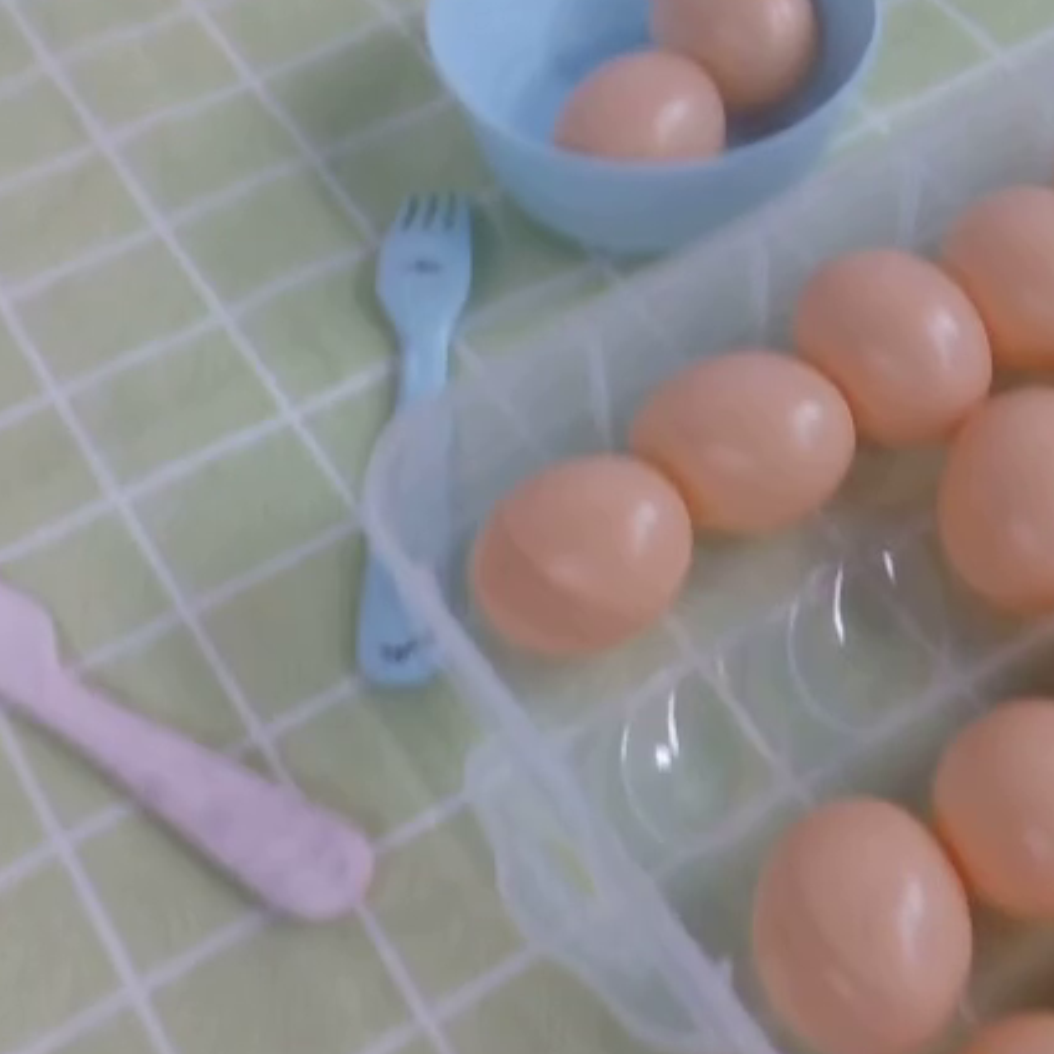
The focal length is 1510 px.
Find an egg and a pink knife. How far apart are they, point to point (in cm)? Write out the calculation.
Egg: at (858, 908), depth: about 28.6 cm
Pink knife: at (284, 846), depth: about 32.8 cm
Difference in the image plane: about 11.9 cm
Depth difference = 32.8 - 28.6 = 4.2 cm
Distance = sqrt(difference in the image plane^2 + depth difference^2) = sqrt(11.9^2 + 4.2^2) = 12.6 cm
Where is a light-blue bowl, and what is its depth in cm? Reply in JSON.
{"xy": [520, 31], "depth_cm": 44.5}
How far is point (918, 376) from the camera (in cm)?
34.9
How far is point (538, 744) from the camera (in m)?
0.28
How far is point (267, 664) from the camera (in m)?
0.36
